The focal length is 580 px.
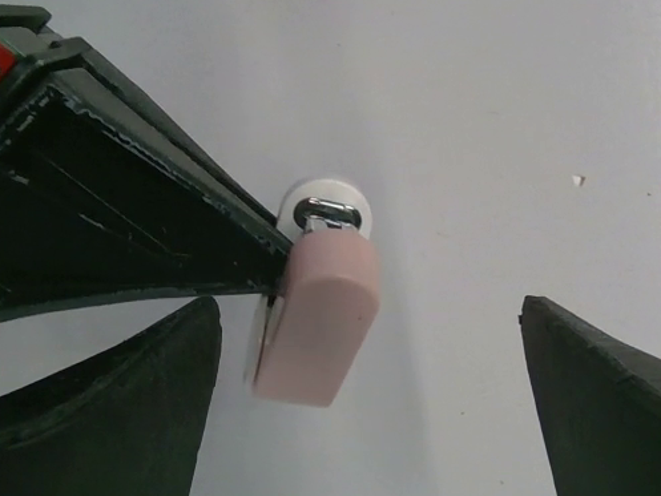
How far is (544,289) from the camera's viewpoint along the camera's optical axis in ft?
0.80

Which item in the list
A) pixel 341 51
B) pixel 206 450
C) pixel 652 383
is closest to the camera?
pixel 652 383

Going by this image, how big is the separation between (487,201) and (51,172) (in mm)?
172

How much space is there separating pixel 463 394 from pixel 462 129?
12.0 centimetres

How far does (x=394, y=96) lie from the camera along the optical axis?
253 millimetres

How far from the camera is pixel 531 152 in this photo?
0.24m

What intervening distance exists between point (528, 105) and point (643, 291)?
93 millimetres

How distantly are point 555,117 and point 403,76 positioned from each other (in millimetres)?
68

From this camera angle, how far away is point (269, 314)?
165 mm

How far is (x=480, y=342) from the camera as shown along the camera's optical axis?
0.840 ft

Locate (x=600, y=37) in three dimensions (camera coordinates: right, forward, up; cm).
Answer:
(11.0, 22.4, 8.6)

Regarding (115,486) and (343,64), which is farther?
(343,64)

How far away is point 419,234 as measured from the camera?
258 mm

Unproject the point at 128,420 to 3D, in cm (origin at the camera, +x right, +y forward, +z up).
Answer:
(-3.3, 9.6, -2.8)

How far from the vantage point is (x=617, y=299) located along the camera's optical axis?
9.26 inches

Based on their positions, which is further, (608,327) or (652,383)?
(608,327)

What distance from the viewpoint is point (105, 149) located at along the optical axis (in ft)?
0.45

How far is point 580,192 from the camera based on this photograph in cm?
23.4

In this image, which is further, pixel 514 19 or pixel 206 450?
pixel 206 450

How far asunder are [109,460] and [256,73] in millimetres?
214

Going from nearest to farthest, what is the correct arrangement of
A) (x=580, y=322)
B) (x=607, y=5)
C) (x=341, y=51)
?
(x=580, y=322)
(x=607, y=5)
(x=341, y=51)

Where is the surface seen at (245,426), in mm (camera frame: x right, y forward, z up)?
(-43, 299, -91)

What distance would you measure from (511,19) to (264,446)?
0.23 meters
